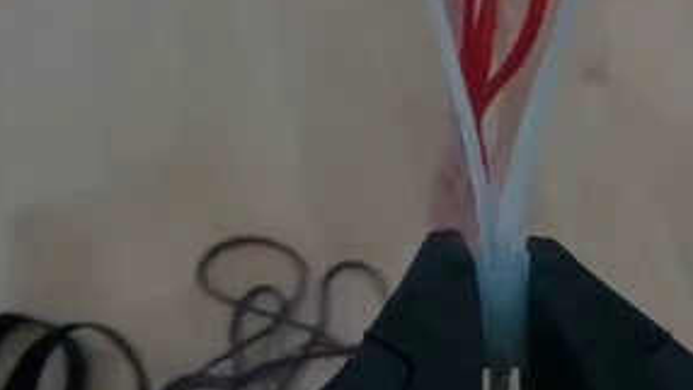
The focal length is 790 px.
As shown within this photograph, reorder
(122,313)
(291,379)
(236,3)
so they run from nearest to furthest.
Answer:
1. (291,379)
2. (122,313)
3. (236,3)

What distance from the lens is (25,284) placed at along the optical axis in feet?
1.098

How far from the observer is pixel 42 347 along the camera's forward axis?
0.994 ft

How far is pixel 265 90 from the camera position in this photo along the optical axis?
0.346m

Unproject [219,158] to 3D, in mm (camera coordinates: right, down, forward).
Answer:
(-53, -16, 338)

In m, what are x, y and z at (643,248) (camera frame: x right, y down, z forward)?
(0.111, 0.020, 0.288)

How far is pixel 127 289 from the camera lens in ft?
1.066

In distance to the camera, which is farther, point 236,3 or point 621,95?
point 236,3

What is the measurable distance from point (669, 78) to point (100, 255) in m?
0.244

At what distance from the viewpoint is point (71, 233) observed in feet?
1.113

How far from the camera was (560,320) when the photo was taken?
75mm

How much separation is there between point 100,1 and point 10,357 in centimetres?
16.8

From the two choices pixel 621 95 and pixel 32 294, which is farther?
pixel 32 294

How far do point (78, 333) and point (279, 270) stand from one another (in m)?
0.083

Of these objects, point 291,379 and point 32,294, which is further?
point 32,294

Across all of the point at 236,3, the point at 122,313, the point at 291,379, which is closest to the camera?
the point at 291,379

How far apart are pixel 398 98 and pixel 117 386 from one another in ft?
0.518

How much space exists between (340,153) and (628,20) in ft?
0.443

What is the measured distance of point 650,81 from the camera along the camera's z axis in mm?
311

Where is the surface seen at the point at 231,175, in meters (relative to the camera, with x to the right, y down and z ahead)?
(-0.047, -0.009, 0.334)

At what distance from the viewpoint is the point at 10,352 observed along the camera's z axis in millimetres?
321

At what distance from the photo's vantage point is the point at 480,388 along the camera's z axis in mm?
66

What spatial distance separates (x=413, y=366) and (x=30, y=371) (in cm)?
26.5
